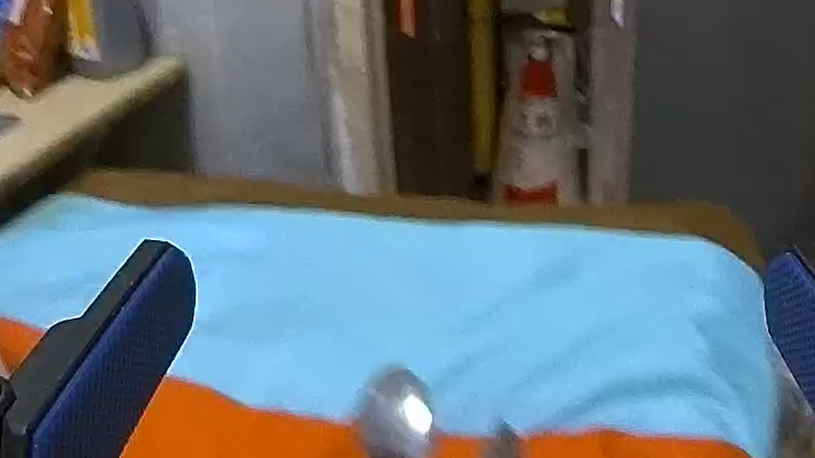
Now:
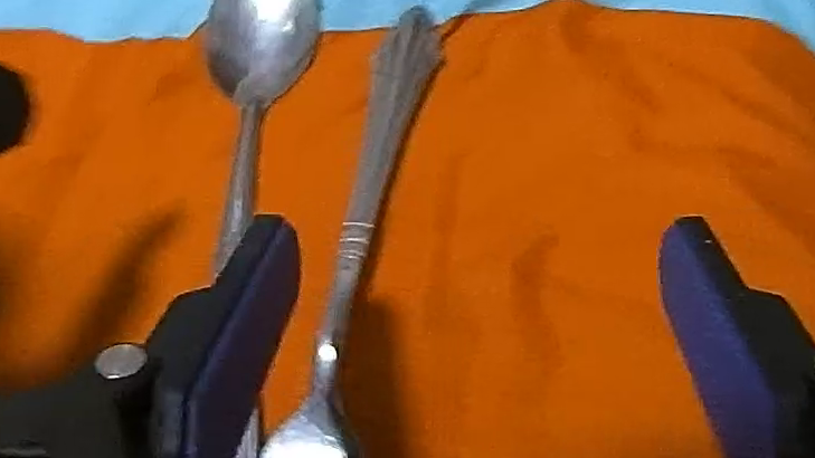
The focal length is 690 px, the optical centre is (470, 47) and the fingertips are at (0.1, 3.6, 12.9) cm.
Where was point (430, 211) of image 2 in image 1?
out of view
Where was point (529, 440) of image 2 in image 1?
out of view
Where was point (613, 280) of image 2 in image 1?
out of view
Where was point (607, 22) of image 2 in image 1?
[628, 442]
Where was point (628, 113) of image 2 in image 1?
out of view
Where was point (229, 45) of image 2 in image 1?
[384, 441]
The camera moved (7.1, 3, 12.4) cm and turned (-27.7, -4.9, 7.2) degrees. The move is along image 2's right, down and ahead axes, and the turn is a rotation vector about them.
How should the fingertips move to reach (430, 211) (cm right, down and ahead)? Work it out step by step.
Match in image 1: out of view, so can't triangulate
Depth ≈ 15.6 cm
Right of the camera = (x − centre x) × depth / focal length = (430 − 470) × 15.6 / 690 = -0.9 cm
Down from the camera = (y − centre y) × depth / focal length = (211 − 47) × 15.6 / 690 = 3.7 cm
Offset = (right, down, depth) − fingertips = (-0.9, 3.7, 15.6) − (0.1, 3.6, 12.9) = (-1.0, 0.1, 2.7) cm
Would the fingertips close on that exact spot? no
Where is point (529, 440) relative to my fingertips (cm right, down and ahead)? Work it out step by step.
Match in image 1: out of view, so can't triangulate
Depth ≈ 11.4 cm
Right of the camera ≈ 1.1 cm
Down from the camera ≈ 7.4 cm
Offset = (right, down, depth) − fingertips = (1.1, 7.4, 11.4) − (0.1, 3.6, 12.9) = (1.0, 3.8, -1.5) cm
Would the fingertips close on that exact spot? no
